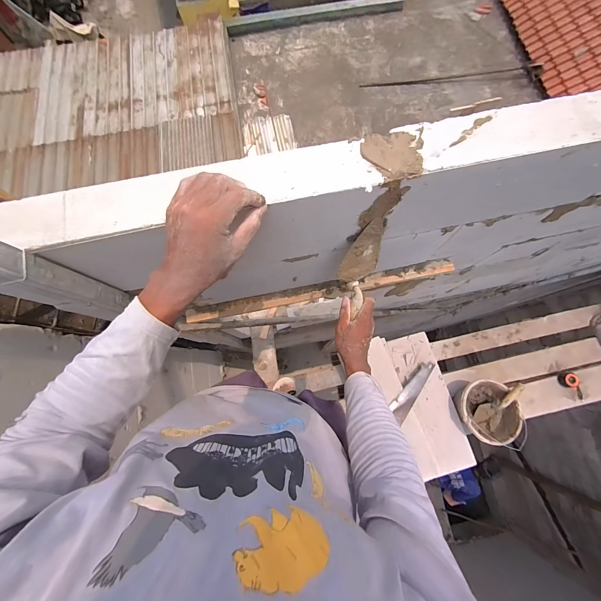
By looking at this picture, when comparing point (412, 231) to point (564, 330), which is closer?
point (412, 231)

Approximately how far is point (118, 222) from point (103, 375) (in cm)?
18.6

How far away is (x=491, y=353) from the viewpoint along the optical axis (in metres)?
1.415

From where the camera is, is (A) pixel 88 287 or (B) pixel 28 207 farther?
(A) pixel 88 287

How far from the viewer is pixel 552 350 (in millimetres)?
1430

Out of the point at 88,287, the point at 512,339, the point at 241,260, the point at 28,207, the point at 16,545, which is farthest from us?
the point at 512,339

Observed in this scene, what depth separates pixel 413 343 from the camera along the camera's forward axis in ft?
4.462

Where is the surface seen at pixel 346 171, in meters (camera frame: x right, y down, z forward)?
(0.060, -0.166, 0.373)

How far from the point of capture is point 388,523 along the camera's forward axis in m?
0.326

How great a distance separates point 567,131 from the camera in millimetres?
377

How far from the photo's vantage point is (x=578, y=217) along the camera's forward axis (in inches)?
27.64

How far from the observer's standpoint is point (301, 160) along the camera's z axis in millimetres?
378

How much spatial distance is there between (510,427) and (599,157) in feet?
3.807

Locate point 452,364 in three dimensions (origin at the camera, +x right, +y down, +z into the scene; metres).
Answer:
(0.732, 0.306, 1.388)

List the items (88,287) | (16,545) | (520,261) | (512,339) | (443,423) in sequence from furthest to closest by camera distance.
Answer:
(512,339), (443,423), (520,261), (88,287), (16,545)

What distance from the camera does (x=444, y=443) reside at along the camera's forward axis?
3.974 feet

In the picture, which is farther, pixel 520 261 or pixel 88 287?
pixel 520 261

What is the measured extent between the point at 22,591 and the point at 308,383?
1.315 meters

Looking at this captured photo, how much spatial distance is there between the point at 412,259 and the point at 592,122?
16.55 inches

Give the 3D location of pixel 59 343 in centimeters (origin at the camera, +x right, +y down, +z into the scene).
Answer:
(-46.1, 8.3, 55.3)

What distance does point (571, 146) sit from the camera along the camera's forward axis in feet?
1.220

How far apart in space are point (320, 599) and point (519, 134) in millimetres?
524

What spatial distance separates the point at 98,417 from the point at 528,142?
0.611 meters
